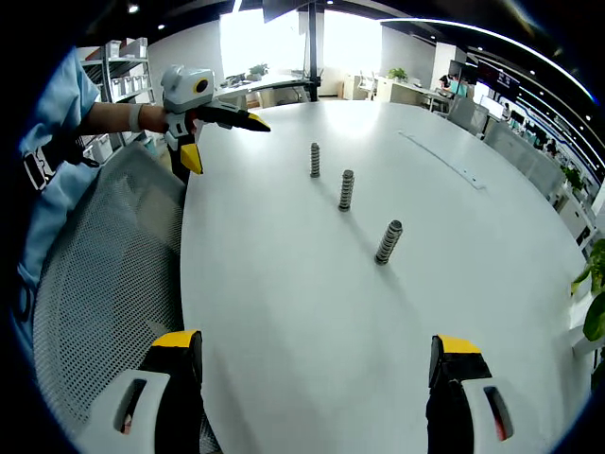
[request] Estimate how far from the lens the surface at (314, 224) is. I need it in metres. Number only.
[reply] 0.254
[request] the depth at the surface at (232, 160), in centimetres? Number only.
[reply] 37.7
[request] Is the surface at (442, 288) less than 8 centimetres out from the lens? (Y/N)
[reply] N.
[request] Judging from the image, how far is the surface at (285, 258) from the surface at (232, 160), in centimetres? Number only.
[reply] 28.3
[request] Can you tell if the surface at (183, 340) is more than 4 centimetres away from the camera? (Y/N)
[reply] Y.
